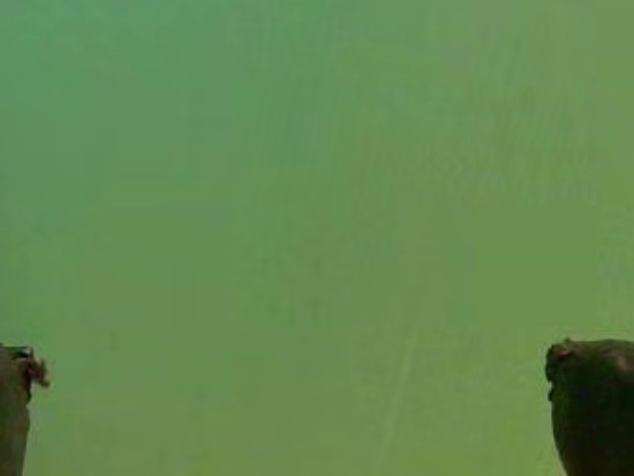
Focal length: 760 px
Camera-to-surface at (546, 51) range? (in m)
0.225m
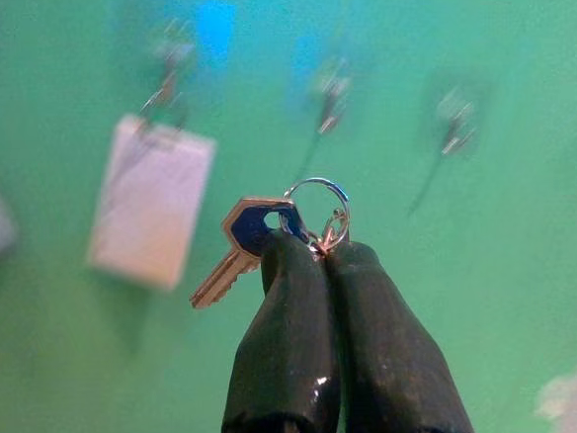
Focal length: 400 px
Camera-to-surface at (431, 20) range? (in m)
0.248m
